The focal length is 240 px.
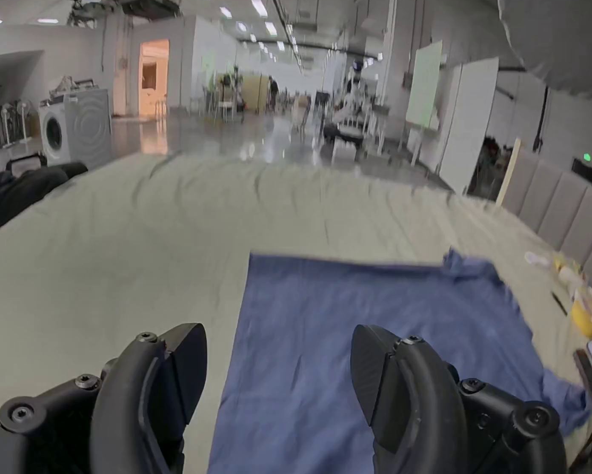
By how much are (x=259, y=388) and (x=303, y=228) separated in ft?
1.294

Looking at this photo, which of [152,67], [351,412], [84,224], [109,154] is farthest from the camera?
[152,67]

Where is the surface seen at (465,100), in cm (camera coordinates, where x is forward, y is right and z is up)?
(237.2, 230.4, 174.3)

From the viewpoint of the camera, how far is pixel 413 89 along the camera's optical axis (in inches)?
140.97

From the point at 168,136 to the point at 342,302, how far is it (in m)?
4.464

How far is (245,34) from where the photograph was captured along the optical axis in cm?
544.4

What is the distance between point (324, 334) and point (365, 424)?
146 millimetres

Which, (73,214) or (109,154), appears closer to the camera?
(73,214)

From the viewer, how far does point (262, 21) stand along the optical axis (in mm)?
5239

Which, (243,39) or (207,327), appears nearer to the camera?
(207,327)

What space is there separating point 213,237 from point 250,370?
30.7 centimetres

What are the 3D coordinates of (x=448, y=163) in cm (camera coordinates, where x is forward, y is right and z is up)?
(292.2, 218.7, 100.1)

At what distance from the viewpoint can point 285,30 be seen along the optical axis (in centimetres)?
540.1

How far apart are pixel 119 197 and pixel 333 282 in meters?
0.642

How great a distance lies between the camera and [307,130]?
493.5cm

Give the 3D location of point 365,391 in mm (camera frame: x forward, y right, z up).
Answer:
(94, 32, -70)

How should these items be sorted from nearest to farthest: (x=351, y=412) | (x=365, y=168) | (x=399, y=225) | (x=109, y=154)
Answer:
(x=351, y=412) < (x=399, y=225) < (x=109, y=154) < (x=365, y=168)

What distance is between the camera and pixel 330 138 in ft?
12.759

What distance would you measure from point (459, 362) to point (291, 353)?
0.282m

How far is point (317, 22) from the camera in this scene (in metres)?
5.298

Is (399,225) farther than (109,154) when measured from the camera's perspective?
No

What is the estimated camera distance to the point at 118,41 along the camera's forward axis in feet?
12.848

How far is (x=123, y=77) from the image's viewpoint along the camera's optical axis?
471.1 cm
